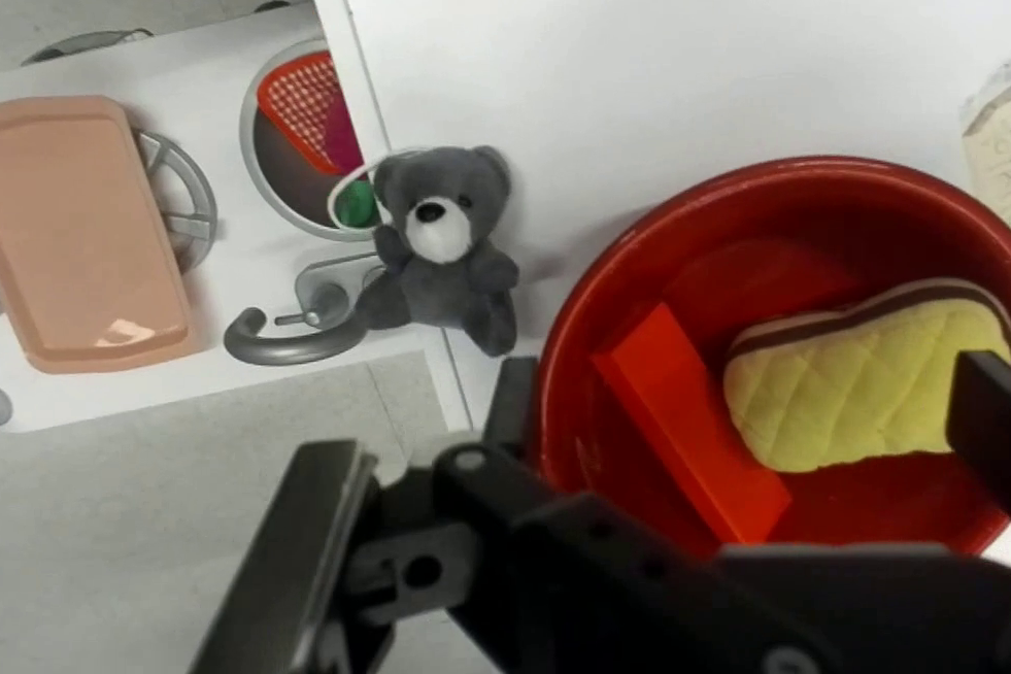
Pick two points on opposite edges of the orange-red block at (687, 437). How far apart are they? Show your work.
Actual span ≈ 2.7 cm
Edges: (659, 457), (725, 413)
Apparent span = sqrt((725 - 659)^2 + (457 - 413)^2) = 79 px
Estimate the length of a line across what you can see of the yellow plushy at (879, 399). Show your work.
Actual span ≈ 4.7 cm
Edges: (854, 305), (895, 456)
Apparent span = sqrt((895 - 854)^2 + (456 - 305)^2) = 156 px
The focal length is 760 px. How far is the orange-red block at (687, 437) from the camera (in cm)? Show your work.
Depth = focal length * actual span / apparent span = 760 * 2.7 / 79 = 26.0 cm
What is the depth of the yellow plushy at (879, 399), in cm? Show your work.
Depth = focal length * actual span / apparent span = 760 * 4.7 / 156 = 22.9 cm
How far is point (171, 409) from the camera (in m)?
1.27
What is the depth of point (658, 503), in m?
0.26
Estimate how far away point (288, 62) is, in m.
0.61
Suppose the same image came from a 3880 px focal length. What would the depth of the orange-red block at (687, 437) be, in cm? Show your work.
Depth = focal length * actual span / apparent span = 3880 * 2.7 / 79 = 132.6 cm
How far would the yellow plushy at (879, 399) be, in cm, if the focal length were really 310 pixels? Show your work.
Depth = focal length * actual span / apparent span = 310 * 4.7 / 156 = 9.3 cm
